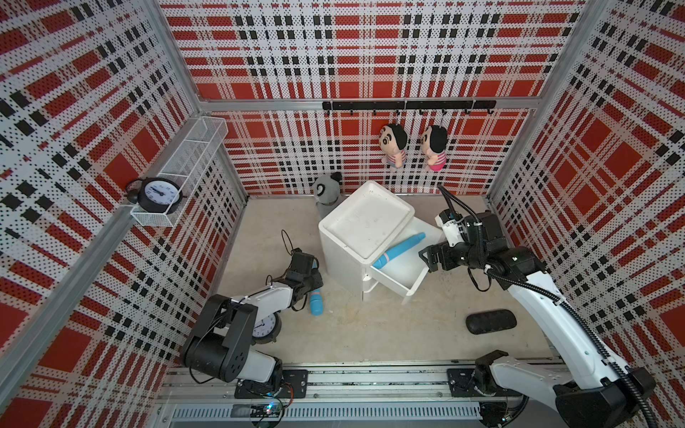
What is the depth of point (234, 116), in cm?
96.4
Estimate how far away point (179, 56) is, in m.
0.792
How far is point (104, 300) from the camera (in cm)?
58.6
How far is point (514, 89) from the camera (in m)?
0.900
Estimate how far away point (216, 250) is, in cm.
104.7
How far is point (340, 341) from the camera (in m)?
0.832
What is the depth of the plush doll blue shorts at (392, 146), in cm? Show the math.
Opposite edges: (392, 123), (392, 168)
Real span ≈ 16.4 cm
Span in the image = 168 − 123 = 45 px
Focal length ≈ 260 px
Depth = focal length × real span / span in the image = 260 × 16.4 / 45 = 94.8 cm
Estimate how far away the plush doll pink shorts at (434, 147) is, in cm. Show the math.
Opposite edges: (434, 125), (434, 169)
Real span ≈ 16.3 cm
Span in the image = 169 − 125 = 44 px
Depth = focal length × real span / span in the image = 260 × 16.3 / 44 = 96.3 cm
